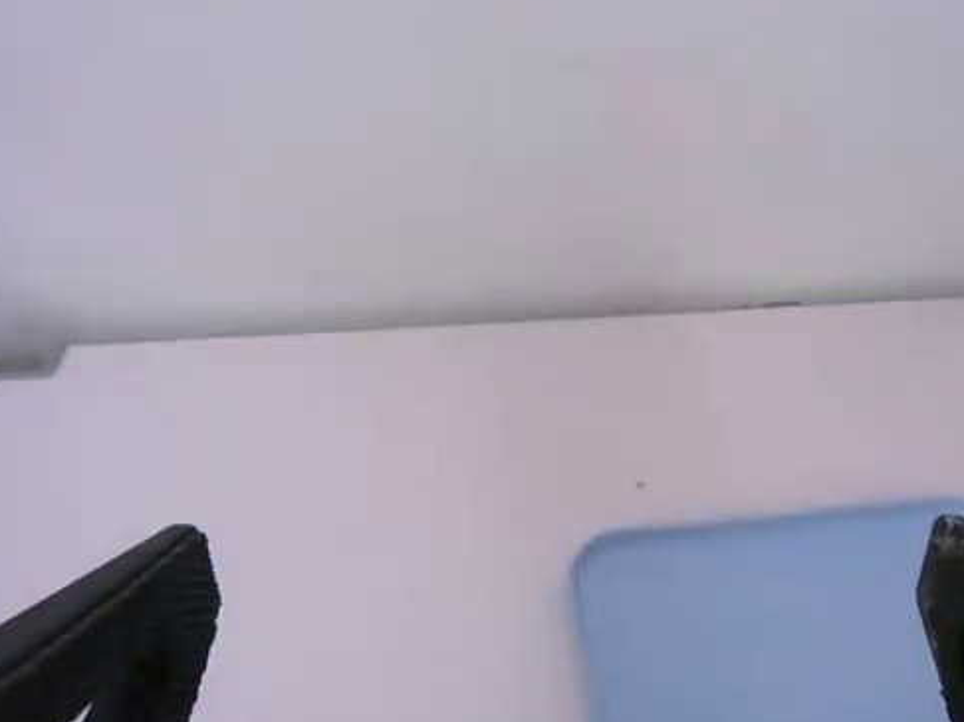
From the end effector fingertips to the blue tray at [778, 627] it is 36.8 cm.
